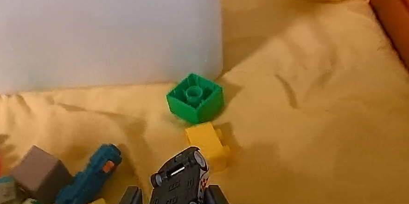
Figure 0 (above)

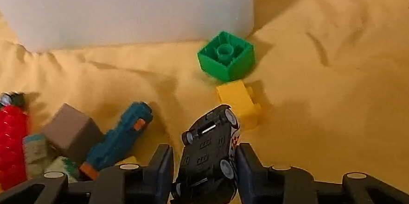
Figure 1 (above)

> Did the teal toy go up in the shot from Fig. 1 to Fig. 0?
No.
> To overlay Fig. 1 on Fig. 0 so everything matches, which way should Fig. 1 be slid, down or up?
Down.
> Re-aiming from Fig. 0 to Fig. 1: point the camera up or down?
Down.
